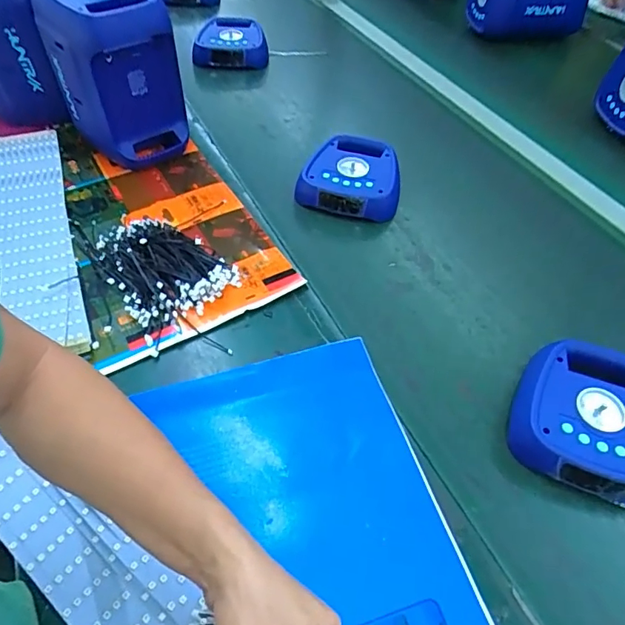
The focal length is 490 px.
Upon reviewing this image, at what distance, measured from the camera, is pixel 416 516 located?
18.90 inches

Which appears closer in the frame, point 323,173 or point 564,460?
point 564,460

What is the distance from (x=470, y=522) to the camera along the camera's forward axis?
1.586 feet

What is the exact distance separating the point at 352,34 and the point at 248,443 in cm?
93.3

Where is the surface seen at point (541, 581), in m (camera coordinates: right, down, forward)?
(0.213, 0.251, 0.455)

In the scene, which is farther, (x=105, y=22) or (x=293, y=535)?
(x=105, y=22)

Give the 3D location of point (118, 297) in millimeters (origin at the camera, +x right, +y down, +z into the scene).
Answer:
(-249, -19, 626)

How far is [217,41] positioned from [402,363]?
2.561 ft

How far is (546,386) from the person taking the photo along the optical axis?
53.3 centimetres

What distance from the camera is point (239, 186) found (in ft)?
2.556

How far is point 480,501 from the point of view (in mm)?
498

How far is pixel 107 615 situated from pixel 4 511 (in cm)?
14.4

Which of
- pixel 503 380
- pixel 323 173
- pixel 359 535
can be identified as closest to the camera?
pixel 359 535

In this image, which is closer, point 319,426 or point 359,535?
point 359,535

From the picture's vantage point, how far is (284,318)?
63.1 cm

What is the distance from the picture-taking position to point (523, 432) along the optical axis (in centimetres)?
50.4

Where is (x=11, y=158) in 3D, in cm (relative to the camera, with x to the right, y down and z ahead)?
(-45.9, -23.6, 74.5)

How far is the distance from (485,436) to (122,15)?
2.198ft

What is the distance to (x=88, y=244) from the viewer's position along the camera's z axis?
68.3cm

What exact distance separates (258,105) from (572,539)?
2.795 ft

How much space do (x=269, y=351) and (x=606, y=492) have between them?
0.388m

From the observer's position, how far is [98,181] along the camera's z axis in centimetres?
76.2

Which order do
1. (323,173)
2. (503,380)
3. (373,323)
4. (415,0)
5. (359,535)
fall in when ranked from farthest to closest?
(415,0) → (323,173) → (373,323) → (503,380) → (359,535)
